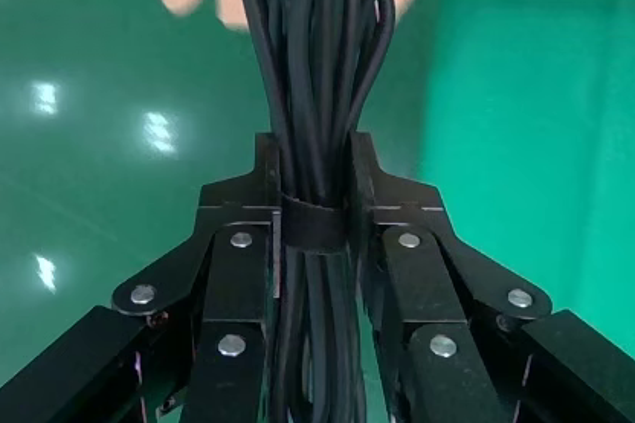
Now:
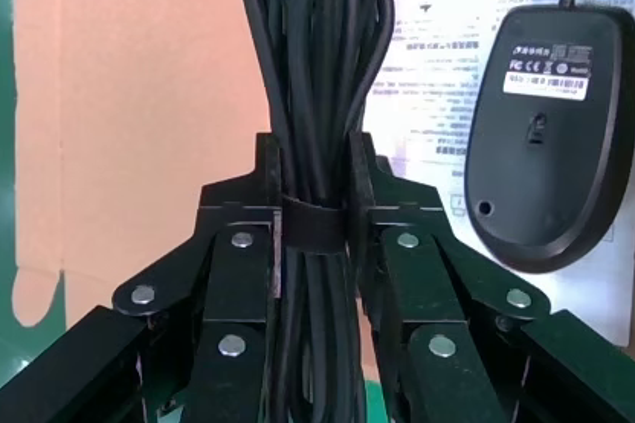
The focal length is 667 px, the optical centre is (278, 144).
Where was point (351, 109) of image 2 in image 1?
on the gripper
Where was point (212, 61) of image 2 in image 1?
out of view
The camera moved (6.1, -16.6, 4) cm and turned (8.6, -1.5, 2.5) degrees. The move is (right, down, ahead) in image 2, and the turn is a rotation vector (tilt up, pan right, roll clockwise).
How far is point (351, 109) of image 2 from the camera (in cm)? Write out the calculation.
Same point in image 1: it moves with the camera, so can't triangulate
Depth by eye ≈ 15.6 cm
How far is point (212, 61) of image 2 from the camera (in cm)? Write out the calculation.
Same point in image 1: out of view, so can't triangulate
Depth by eye ≈ 37.6 cm
